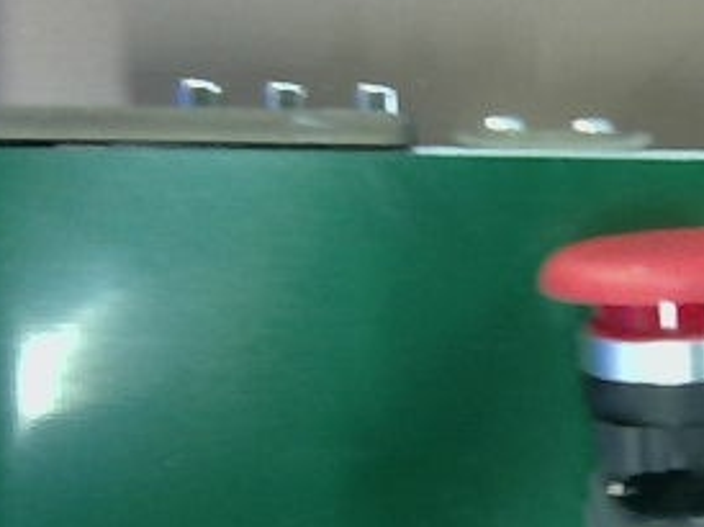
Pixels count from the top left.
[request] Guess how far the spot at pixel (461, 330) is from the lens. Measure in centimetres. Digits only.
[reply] 19.4
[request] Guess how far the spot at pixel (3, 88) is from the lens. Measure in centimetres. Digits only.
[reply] 26.8
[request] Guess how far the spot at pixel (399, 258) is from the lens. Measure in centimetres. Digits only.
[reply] 19.4
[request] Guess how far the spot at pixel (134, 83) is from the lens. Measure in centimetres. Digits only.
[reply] 26.6
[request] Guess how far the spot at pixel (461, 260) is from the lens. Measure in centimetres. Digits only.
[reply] 19.4
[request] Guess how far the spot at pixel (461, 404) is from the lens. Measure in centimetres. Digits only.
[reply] 19.5
